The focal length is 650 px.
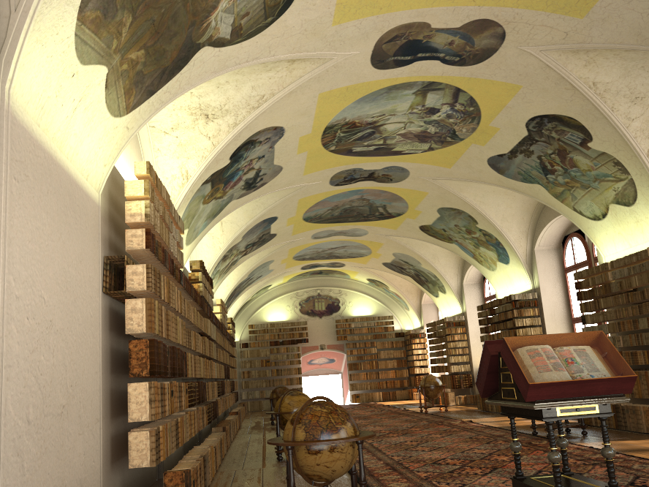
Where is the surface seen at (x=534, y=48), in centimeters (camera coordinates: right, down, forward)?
(387, -359, 1203)

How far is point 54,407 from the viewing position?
6.10 metres

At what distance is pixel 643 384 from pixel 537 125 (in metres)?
6.14

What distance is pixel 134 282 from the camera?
863cm

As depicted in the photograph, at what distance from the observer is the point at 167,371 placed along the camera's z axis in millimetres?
9681

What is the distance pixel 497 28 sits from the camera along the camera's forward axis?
11496mm

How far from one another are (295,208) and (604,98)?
10.9 metres

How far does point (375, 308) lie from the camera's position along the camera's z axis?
3878cm

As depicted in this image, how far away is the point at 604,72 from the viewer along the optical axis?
41.1 ft

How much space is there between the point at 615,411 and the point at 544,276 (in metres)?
7.22

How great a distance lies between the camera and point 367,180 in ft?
66.3

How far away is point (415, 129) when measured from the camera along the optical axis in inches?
634

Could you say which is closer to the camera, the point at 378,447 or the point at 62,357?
the point at 62,357

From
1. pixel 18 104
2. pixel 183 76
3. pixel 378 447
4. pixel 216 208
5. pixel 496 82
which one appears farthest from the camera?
pixel 216 208

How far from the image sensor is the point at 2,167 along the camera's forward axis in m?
5.16

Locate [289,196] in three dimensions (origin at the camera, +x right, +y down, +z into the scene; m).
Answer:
(-1.08, -1.44, 19.70)

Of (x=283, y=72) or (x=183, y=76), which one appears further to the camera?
(x=283, y=72)

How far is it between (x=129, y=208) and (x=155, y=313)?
1486 mm

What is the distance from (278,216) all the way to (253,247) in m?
2.91

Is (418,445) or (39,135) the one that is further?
(418,445)

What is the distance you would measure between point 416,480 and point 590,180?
30.5ft

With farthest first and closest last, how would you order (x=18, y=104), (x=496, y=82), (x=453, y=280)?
(x=453, y=280) > (x=496, y=82) > (x=18, y=104)

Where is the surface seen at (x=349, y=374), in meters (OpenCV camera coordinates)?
(1.43, 7.44, 37.01)
